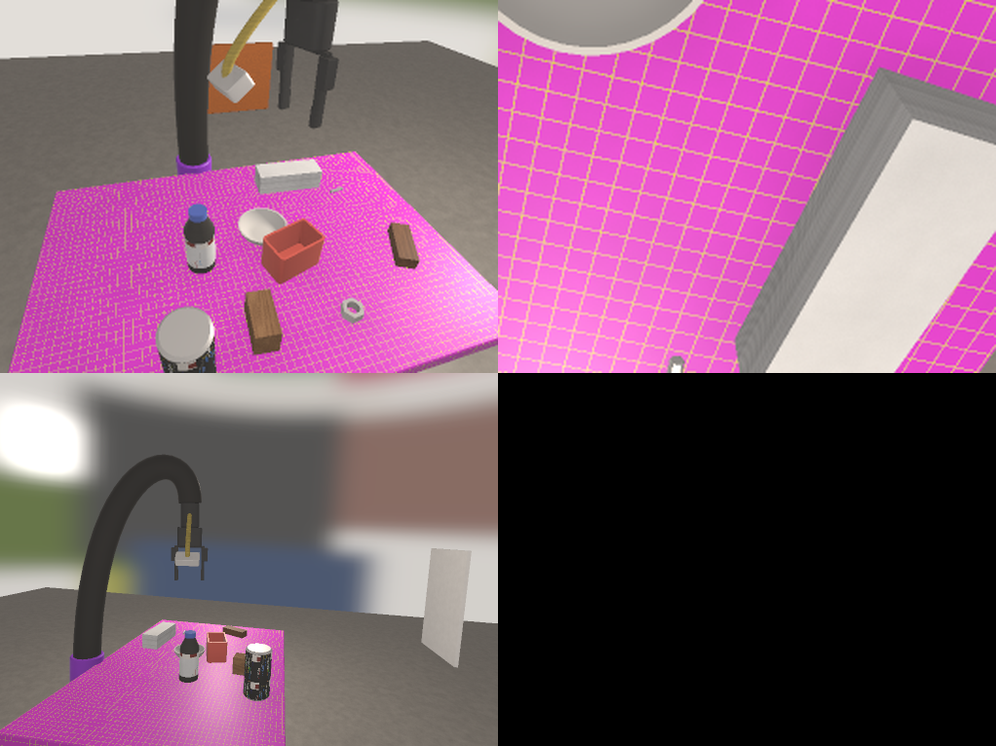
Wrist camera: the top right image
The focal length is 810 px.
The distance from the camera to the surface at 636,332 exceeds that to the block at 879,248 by 2.7 inches.
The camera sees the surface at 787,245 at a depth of 14.7 inches.
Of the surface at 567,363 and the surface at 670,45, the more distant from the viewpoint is the surface at 567,363.
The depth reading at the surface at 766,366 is 13.9 inches.
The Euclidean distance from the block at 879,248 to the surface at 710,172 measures 3.1 inches.
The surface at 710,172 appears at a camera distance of 14.0 inches.
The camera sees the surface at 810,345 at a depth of 13.7 inches.
